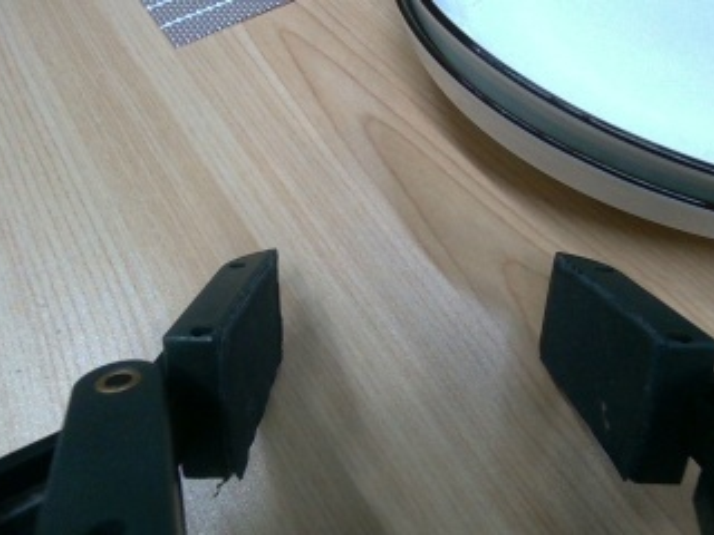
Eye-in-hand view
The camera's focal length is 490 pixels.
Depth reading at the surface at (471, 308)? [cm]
11.1
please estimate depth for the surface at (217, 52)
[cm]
15.8
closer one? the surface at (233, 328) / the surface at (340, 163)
surface at (233, 328)
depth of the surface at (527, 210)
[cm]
12.4
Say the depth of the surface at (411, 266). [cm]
11.7
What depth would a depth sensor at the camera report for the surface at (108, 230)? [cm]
12.4
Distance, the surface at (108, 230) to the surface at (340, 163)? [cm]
6.2
